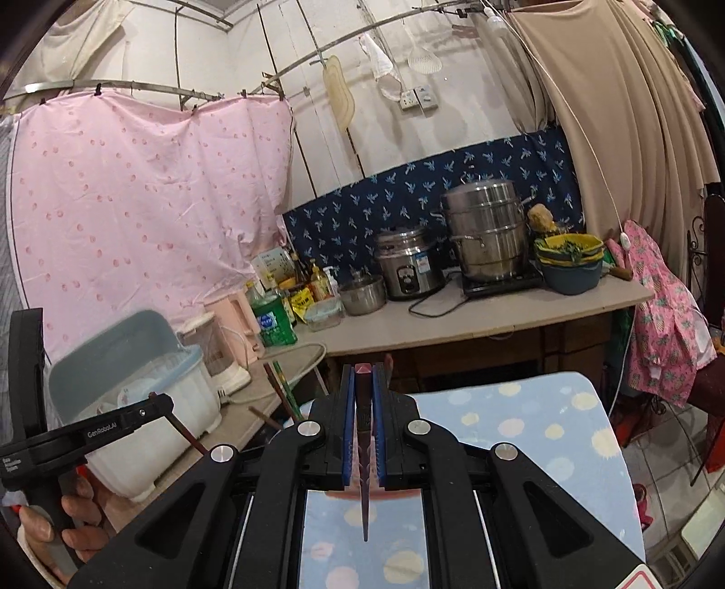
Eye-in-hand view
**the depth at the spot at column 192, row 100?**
88.2 centimeters, roughly.

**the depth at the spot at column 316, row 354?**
80.7 centimeters, roughly.

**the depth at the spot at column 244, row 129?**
104.4 centimeters, roughly.

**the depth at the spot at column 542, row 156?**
86.7 centimeters, roughly.

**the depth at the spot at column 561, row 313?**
61.9 centimeters, roughly.

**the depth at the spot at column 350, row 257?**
140.4 centimeters, roughly.

